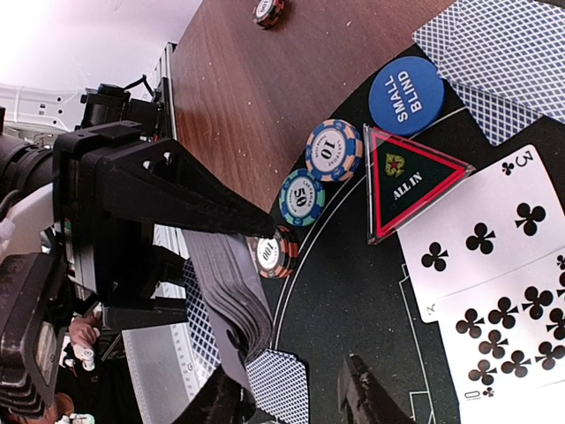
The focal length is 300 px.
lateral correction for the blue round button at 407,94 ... Right
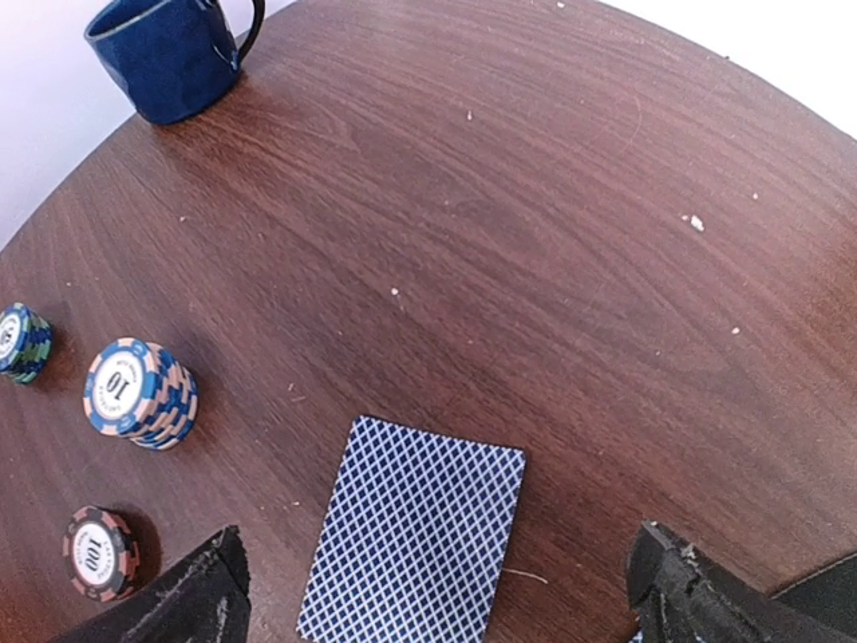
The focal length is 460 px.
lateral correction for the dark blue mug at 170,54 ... Left
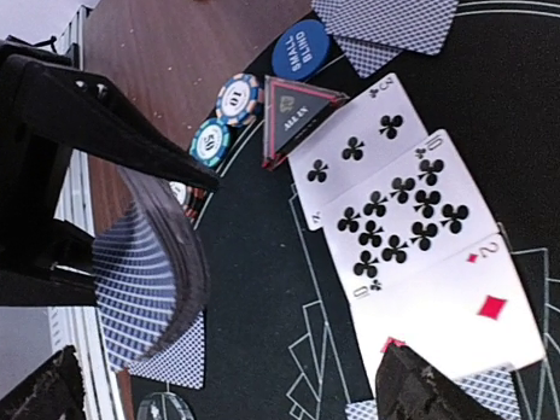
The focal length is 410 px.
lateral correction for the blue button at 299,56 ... Right
